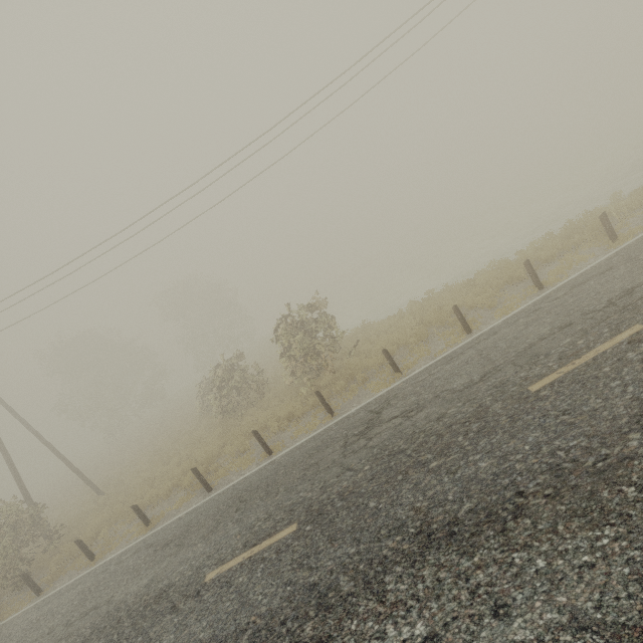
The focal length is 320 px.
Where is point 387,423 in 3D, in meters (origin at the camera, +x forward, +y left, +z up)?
(7.82, -1.60, -2.48)

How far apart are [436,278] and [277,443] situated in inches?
613

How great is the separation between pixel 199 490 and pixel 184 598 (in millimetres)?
5634

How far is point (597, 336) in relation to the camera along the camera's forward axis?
6168 mm

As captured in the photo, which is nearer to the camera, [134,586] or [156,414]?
[134,586]

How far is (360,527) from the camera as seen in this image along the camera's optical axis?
5391 millimetres

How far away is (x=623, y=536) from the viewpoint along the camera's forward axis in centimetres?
334

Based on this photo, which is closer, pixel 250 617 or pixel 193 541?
pixel 250 617

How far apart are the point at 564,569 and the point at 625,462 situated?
1.55 metres

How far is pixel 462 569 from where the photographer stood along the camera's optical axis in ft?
12.9

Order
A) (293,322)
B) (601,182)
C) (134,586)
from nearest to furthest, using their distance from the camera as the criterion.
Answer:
(134,586) < (293,322) < (601,182)

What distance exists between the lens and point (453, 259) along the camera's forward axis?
23.9 meters

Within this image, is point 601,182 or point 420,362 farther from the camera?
point 601,182

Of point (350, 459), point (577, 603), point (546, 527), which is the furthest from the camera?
point (350, 459)

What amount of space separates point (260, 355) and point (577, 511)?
3173 cm

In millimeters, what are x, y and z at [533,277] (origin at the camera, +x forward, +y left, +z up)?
(9930, -6563, 1350)

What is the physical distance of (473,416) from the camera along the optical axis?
6.19m

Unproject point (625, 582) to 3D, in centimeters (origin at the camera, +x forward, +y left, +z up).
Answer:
(304, -287, -247)
